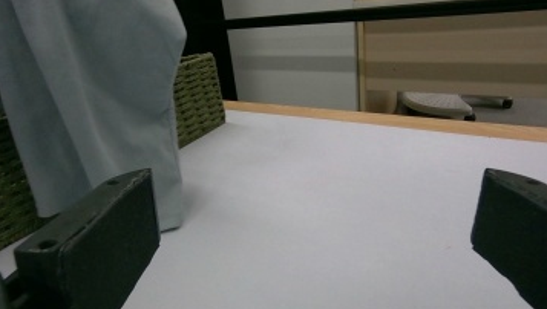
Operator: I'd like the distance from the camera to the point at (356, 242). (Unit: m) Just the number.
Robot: 0.278
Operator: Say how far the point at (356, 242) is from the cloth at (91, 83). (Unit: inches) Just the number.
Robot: 10.4
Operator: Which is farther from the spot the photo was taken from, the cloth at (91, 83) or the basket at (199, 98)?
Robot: basket
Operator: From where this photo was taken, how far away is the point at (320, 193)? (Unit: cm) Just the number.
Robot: 35.3
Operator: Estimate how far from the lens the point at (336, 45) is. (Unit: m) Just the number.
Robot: 1.560
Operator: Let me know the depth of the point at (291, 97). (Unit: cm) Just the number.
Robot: 180.8
